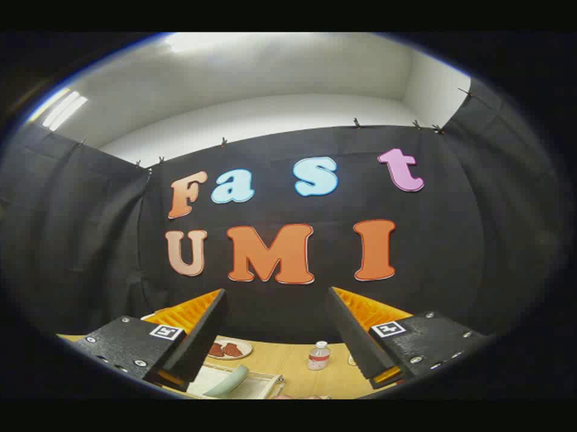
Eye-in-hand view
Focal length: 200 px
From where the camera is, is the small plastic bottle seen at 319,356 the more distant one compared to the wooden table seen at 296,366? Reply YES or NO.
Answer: NO
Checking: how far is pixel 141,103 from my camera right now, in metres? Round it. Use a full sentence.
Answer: Pixel 141,103 is at a depth of 1.12m.
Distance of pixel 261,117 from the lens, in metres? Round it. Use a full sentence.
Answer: The distance from the camera to pixel 261,117 is 1.27m.
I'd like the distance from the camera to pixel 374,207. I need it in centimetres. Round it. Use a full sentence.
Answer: Pixel 374,207 is at a depth of 72cm.
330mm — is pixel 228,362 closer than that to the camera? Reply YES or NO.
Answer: NO
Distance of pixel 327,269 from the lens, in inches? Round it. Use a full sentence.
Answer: Pixel 327,269 has a depth from the camera of 27in.
